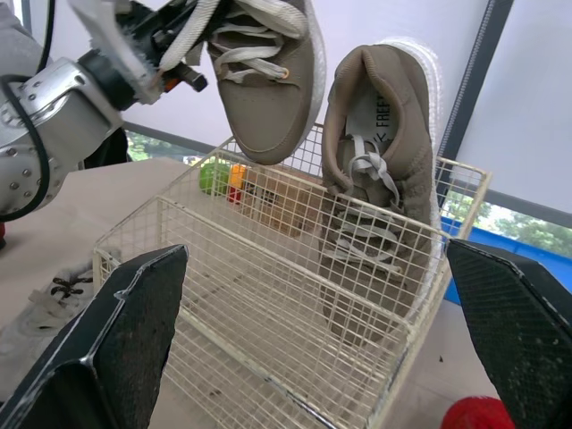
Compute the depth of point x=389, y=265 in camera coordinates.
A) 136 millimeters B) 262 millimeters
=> B
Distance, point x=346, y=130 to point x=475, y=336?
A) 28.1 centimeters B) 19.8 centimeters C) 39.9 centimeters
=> B
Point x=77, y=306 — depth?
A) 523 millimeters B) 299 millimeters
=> B
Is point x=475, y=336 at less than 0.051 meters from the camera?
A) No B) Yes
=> A
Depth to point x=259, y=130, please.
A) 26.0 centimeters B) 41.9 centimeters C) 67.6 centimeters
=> A
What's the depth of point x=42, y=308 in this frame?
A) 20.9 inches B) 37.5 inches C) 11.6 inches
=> C
